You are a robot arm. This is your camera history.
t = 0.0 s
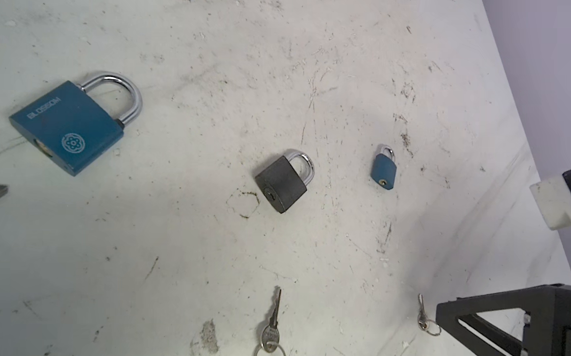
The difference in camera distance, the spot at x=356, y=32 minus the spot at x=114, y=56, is 16 cm.
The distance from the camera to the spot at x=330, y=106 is 31 cm.
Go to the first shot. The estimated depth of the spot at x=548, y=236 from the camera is 49 cm.
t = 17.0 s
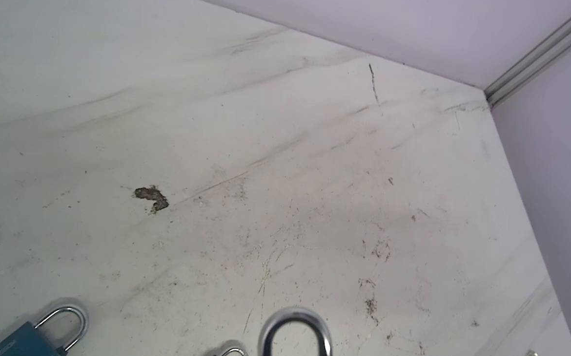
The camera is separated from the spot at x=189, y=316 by 29 cm.
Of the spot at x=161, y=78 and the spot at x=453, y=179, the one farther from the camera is the spot at x=453, y=179.
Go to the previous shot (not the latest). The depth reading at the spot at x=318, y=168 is 28 cm.
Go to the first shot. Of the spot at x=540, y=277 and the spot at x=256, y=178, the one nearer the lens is the spot at x=256, y=178.
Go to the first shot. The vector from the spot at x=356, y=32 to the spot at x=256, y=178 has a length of 23 cm.
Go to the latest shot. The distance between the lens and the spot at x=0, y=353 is 22 cm.
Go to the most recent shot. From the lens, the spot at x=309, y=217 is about 38 cm away.
